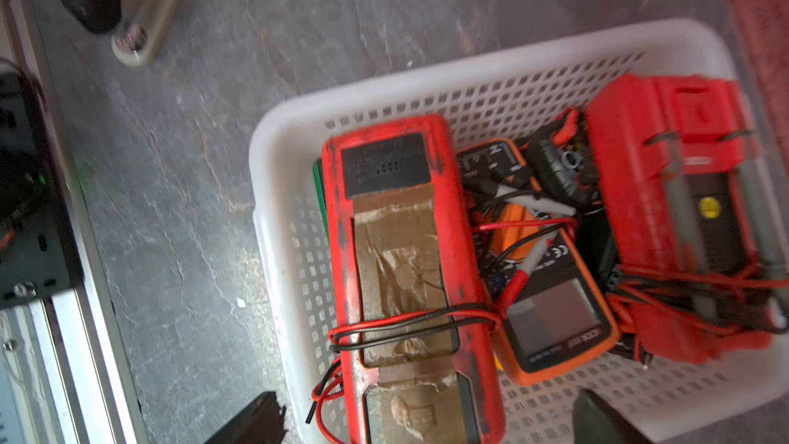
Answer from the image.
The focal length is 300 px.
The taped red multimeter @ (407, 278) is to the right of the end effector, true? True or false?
False
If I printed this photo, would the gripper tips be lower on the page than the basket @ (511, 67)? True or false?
True.
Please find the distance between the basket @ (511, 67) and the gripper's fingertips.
Something like 20.6 cm.
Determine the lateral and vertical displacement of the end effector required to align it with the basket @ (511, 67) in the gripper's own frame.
The alignment correction needed for the basket @ (511, 67) in the gripper frame is 5.9 cm to the right and 9.4 cm up.
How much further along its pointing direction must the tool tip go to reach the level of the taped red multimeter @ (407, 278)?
The taped red multimeter @ (407, 278) is 7.9 cm ahead.
